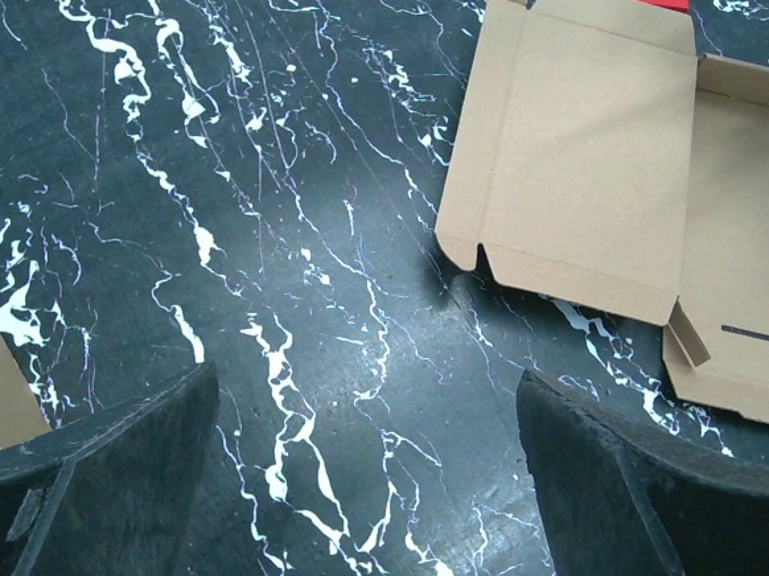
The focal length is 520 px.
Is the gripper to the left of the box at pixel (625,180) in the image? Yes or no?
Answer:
Yes.
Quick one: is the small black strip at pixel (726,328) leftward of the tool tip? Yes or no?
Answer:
No.
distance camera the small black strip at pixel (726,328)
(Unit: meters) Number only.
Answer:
0.348
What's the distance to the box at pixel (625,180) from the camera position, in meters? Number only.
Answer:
0.341
